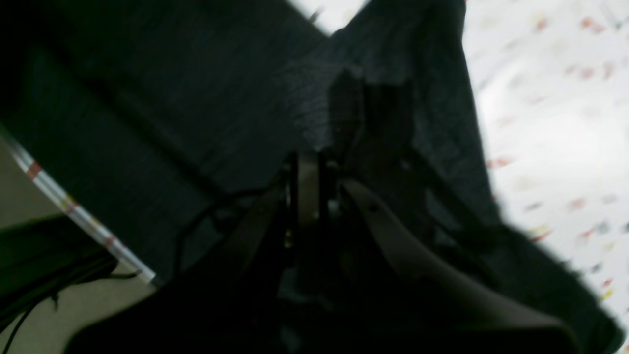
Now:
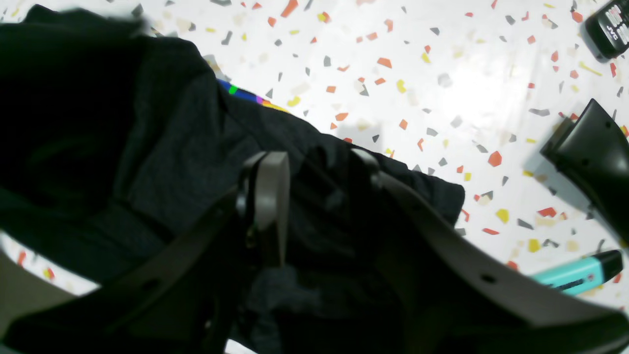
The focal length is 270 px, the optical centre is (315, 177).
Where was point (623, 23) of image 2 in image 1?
out of view
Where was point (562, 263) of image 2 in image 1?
out of view
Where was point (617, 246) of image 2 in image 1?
out of view
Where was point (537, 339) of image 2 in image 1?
on the gripper
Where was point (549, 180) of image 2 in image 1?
out of view
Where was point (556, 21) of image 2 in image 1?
out of view
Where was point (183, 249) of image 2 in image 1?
on the gripper
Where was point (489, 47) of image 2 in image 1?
out of view
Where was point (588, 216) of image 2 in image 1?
out of view
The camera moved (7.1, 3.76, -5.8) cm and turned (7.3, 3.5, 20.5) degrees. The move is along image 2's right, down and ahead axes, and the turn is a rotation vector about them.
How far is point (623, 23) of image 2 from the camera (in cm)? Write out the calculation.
In image 1: out of view, so can't triangulate
Estimated depth: about 26.0 cm
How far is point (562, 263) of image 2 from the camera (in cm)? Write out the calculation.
In image 1: out of view, so can't triangulate
Estimated depth: about 25.1 cm
